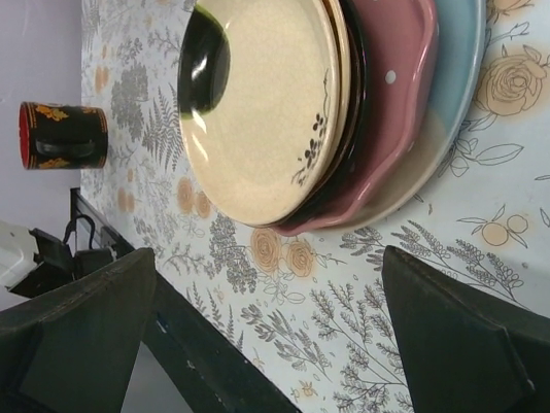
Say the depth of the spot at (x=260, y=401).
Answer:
34.7 cm
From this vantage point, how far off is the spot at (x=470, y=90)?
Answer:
17.7 cm
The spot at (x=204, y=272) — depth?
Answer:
41.0 cm
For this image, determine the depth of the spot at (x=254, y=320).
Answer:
34.4 cm
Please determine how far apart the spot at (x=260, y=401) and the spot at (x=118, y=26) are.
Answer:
52.4 cm
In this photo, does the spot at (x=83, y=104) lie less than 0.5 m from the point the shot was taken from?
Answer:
no
